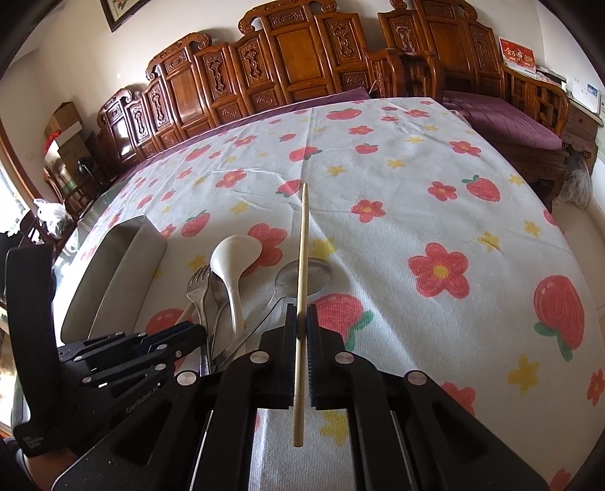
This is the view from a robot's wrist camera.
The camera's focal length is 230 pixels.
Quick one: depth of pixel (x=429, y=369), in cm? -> About 12cm
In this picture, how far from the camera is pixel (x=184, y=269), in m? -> About 0.25m
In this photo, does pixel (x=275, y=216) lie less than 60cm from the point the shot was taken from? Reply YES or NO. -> YES
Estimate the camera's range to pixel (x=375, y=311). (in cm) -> About 16cm
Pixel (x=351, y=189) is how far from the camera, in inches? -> About 10in
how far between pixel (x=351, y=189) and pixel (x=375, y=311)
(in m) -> About 0.15m
